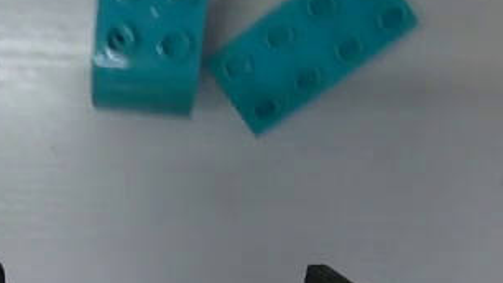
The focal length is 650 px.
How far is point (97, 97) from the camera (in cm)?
19.4
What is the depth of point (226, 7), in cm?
22.1
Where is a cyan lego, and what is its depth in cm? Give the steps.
Position in the image: (350, 13)
Opposite edges: (286, 2), (339, 77)
Size in the image = √((339 − 286)² + (77 − 2)²) = 92 px
Actual size ≈ 2.9 cm
Distance from the camera = focal length × actual size ÷ size in the image = 650 × 2.9 ÷ 92 = 20.5 cm
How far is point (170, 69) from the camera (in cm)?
18.8
